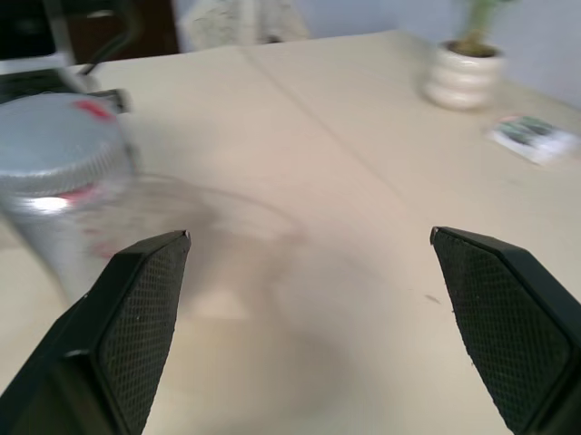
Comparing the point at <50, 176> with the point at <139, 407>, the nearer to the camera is the point at <139, 407>.
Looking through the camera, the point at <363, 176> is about 400 millimetres away.
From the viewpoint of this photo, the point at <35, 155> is 131 millimetres away.
